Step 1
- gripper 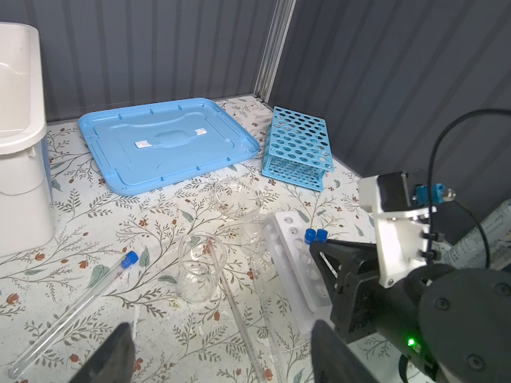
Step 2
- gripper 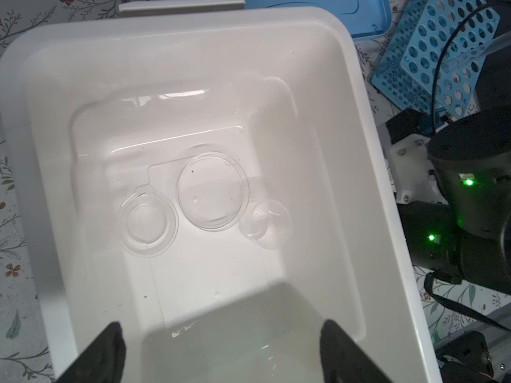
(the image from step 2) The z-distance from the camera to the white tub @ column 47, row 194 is 5 in.
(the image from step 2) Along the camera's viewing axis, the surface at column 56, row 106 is 6 in out.
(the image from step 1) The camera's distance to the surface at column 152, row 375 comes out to 11 in.
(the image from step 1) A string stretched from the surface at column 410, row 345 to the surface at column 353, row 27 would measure 25 in.
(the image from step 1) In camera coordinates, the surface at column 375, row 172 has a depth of 28 in.
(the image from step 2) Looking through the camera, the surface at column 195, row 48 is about 7 in away.
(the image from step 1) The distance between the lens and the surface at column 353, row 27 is 25 in.
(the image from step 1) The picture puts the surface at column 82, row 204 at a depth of 15 in.
